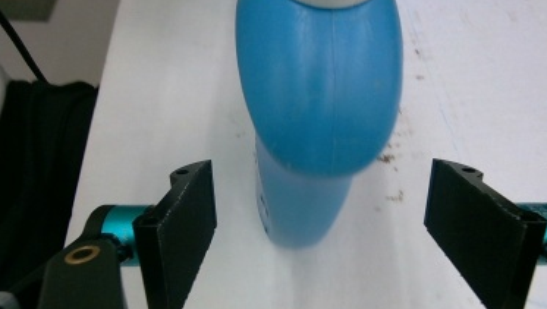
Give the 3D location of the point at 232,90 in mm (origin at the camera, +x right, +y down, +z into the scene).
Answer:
(-36, -57, 284)

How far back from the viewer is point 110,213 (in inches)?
3.09

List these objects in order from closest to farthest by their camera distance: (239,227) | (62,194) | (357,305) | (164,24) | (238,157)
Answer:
(357,305) < (239,227) < (238,157) < (164,24) < (62,194)

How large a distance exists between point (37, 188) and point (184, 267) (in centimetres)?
35.5

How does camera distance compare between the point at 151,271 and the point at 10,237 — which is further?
the point at 10,237

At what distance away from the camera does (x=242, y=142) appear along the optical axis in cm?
26.1

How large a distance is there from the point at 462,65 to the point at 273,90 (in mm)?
284

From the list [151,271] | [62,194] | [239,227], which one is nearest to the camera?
[151,271]

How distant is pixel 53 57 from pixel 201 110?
47.32 inches

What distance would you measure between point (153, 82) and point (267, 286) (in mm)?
198

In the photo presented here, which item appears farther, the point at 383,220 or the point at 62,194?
the point at 62,194

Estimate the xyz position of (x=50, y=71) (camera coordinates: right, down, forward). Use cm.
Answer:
(-78.2, -29.4, 115.3)

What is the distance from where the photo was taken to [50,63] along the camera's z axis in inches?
45.91

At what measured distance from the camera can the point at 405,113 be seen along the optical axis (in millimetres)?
274

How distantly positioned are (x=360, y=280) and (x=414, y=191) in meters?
0.08

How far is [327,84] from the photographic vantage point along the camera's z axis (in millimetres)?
88

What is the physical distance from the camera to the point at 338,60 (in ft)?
0.29

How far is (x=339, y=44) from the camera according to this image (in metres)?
0.09

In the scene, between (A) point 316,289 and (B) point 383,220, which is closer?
(A) point 316,289

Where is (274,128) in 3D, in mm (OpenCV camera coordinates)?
(1, -8, 96)

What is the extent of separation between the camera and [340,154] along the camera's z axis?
0.312ft

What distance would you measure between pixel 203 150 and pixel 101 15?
1.29 m

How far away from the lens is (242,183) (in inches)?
9.65
